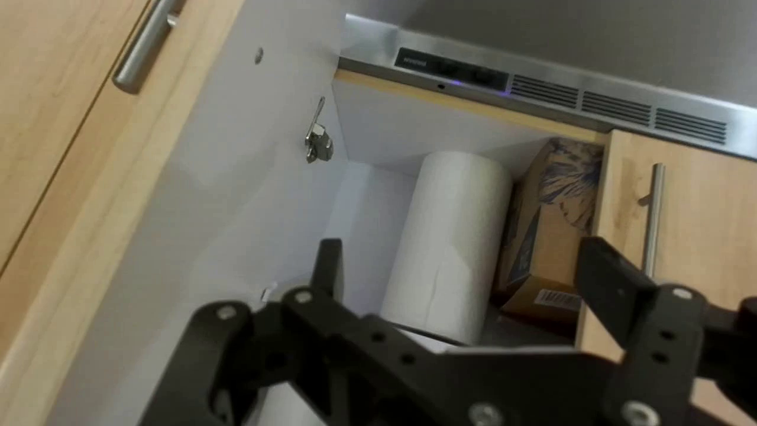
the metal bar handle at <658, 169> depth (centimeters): 51
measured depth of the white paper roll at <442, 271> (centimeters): 65
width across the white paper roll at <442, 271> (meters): 0.15
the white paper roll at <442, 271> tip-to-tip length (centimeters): 28
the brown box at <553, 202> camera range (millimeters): 550
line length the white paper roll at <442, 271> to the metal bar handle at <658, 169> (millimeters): 306
